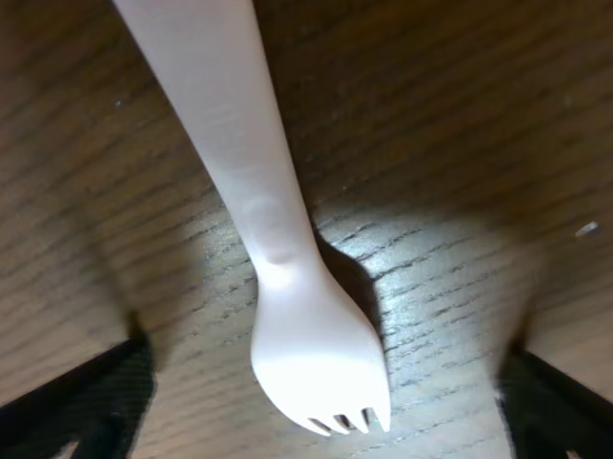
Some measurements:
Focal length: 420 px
Question: Is the white plastic fork at a distance of less than 30 mm from the tips of the gripper fingers?
Answer: yep

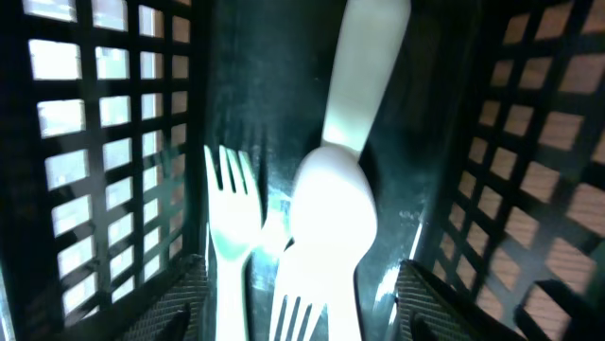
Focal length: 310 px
Question: Is the white plastic fork @ (x=233, y=203) at a distance of less than 20 mm from the tips of the gripper fingers?
Answer: nope

